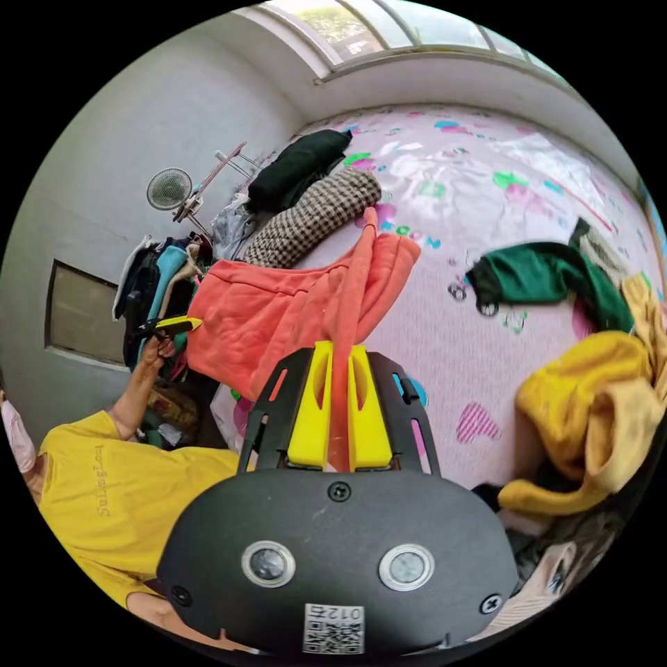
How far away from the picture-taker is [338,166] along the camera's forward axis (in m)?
0.762

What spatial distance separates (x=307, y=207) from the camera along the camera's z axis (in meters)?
0.598

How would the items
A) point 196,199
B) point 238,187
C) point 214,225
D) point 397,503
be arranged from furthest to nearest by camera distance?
point 238,187, point 214,225, point 196,199, point 397,503

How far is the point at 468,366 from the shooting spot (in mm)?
365

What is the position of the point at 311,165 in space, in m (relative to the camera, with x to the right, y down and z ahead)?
(-0.112, -0.854, 0.724)

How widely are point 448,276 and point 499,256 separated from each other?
0.149 metres

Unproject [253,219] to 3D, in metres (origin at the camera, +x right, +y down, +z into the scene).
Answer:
(-0.456, -0.675, 0.927)

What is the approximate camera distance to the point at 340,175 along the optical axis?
58.2cm

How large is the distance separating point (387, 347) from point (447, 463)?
308 mm

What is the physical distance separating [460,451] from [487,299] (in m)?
0.344

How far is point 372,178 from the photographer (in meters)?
0.509

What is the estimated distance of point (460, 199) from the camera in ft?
1.458

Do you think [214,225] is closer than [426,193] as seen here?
No

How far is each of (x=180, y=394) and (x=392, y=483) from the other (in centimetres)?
284.8

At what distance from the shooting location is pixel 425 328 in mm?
431

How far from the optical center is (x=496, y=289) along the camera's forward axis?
0.349 meters

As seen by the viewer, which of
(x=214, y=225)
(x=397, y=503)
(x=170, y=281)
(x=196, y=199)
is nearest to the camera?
(x=397, y=503)

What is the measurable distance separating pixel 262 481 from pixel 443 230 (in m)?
0.639

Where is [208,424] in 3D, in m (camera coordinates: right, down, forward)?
(-1.592, 1.082, 2.023)

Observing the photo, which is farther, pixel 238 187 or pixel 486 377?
pixel 238 187

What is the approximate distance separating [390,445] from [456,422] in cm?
40.1

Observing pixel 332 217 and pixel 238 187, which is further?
pixel 238 187

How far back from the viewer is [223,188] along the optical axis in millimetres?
1205
